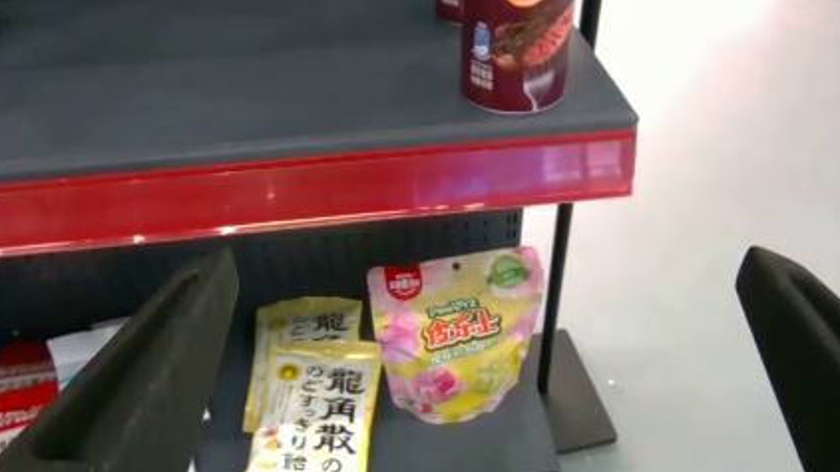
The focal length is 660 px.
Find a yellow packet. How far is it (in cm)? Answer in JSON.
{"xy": [309, 445], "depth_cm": 70.5}
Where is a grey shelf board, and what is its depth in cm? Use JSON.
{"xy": [269, 70], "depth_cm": 44.8}
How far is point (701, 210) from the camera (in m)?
1.850
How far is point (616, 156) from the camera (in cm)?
39.3
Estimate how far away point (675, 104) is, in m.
2.177
